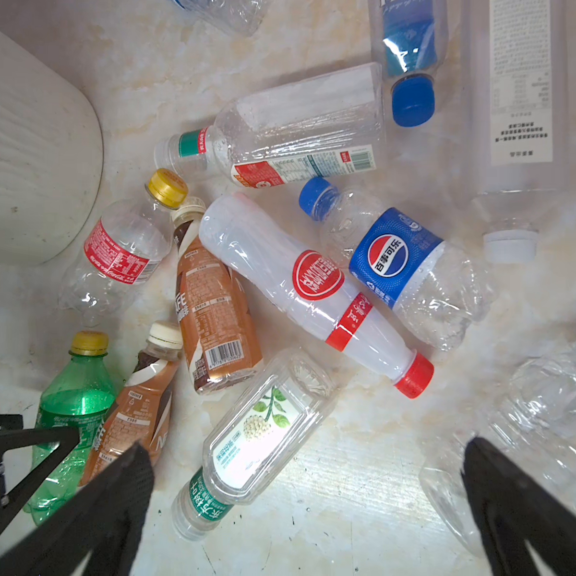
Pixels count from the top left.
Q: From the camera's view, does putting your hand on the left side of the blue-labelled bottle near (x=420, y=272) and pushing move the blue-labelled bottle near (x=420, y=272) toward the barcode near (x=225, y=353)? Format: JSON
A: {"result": "no"}
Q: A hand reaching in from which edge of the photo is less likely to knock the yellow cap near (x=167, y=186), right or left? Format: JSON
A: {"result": "right"}
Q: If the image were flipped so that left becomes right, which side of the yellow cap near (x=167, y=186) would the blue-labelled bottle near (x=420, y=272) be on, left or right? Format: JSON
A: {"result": "left"}
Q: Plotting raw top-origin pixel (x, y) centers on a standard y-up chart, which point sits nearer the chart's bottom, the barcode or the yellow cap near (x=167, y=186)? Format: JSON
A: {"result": "the yellow cap"}
